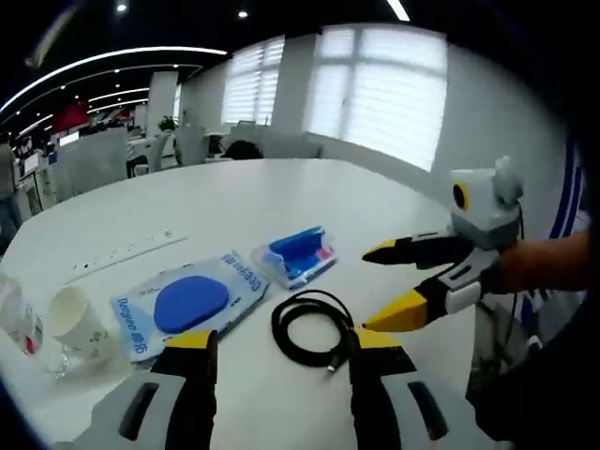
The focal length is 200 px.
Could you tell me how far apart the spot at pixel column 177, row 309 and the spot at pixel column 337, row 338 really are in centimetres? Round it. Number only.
21
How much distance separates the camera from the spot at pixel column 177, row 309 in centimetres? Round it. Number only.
21
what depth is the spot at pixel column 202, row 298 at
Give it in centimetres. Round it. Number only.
24
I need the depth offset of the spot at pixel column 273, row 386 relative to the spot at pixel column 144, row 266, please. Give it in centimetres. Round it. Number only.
-11
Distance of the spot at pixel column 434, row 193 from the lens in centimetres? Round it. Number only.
167
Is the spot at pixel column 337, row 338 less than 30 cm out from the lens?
Yep.
